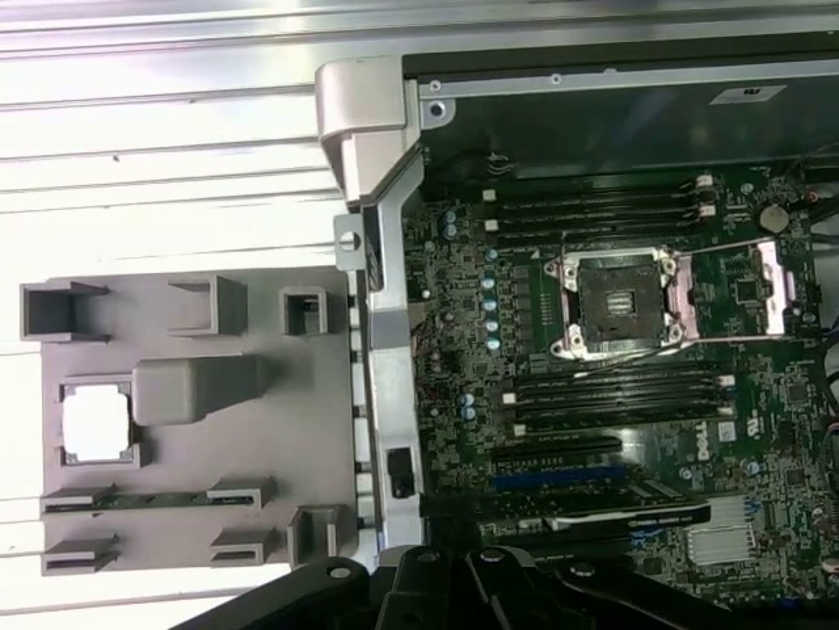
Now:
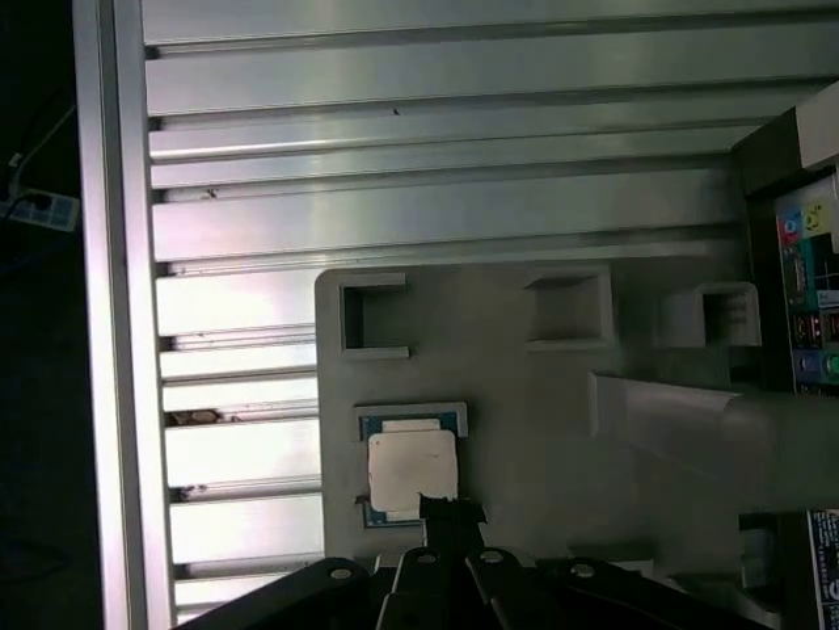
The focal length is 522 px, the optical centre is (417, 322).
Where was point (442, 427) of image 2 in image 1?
[119, 391]
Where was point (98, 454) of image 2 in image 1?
out of view
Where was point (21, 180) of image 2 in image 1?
out of view
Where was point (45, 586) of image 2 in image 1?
out of view
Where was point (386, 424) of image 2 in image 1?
[77, 389]
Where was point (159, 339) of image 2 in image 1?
out of view
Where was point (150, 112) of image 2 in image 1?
out of view
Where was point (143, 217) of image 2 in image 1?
out of view
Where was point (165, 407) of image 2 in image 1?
out of view
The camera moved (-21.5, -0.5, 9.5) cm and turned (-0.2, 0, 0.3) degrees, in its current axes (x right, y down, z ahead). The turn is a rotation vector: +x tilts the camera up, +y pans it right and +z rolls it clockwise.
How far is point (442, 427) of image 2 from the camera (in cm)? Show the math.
In image 1: (119, 391)
Lens distortion: small
With the camera's turn undone = (119, 391) rotated by (0.2, 0, -0.3) degrees = (119, 391)
Disparity in x = 119 − 442 = -323 px
Pixels from centre = 119 − 417 = -298 px
Depth = (focal length × move right − pixels from centre × move ahead) / disparity = (522 × (-21.5) − (-298) × 9.5) / (-323) = (-11223 − (-2831)) / (-323) = -8392 / (-323) = 26.0 cm
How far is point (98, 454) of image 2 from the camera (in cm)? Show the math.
In image 1: out of view, so can't triangulate
Depth ≈ 26.9 cm
